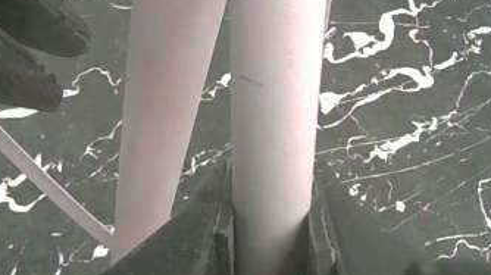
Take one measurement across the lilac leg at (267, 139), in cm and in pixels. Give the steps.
Actual size ~ 1.3 cm
Edge pixels: (232, 138), (314, 141)
Size in the image = sqrt((314 - 232)**2 + (141 - 138)**2) = 82 px
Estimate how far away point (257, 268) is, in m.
0.111
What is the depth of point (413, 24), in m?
0.469
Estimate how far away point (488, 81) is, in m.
0.456
